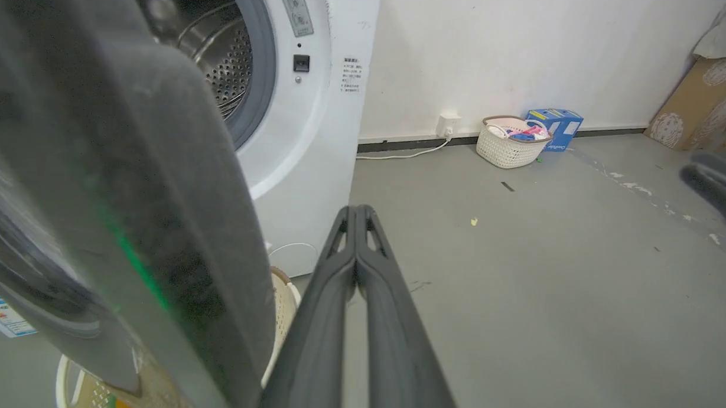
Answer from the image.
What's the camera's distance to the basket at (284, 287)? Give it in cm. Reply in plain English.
The basket at (284, 287) lies at roughly 49.9 cm from the camera.

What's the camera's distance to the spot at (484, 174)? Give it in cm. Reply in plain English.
The spot at (484, 174) lies at roughly 119.1 cm from the camera.

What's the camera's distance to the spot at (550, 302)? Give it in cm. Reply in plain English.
The spot at (550, 302) lies at roughly 73.5 cm from the camera.

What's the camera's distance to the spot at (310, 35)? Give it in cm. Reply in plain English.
The spot at (310, 35) lies at roughly 36.2 cm from the camera.

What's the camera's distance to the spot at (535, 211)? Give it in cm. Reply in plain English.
The spot at (535, 211) lies at roughly 104.0 cm from the camera.

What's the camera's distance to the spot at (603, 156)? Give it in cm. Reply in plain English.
The spot at (603, 156) lies at roughly 148.6 cm from the camera.

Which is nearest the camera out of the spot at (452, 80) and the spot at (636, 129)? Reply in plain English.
In this photo, of the spot at (452, 80) and the spot at (636, 129), the one closer to the camera is the spot at (452, 80).

